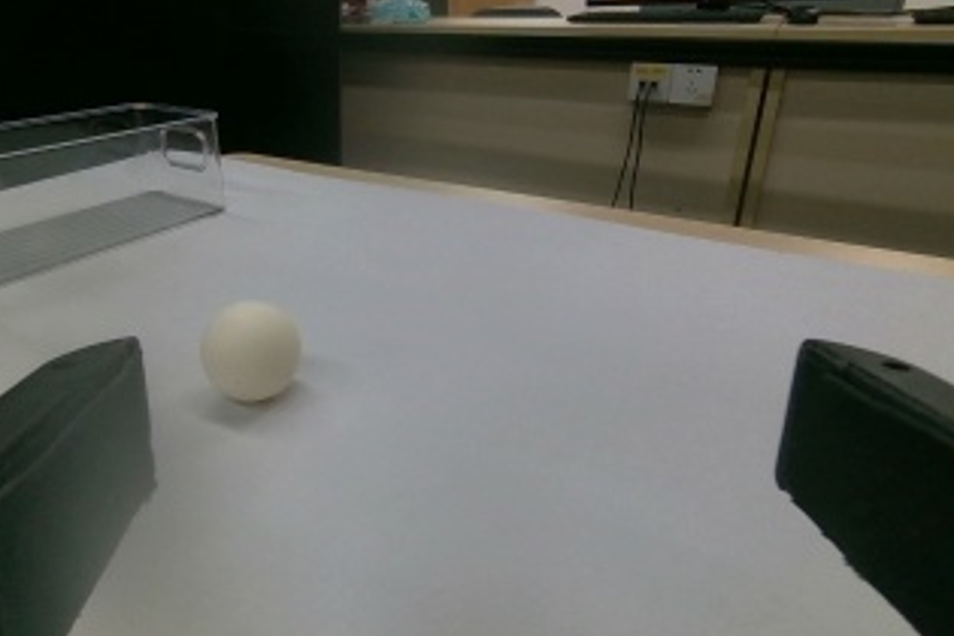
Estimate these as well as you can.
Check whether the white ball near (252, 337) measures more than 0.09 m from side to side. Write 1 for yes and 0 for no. 0
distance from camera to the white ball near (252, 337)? 25 cm
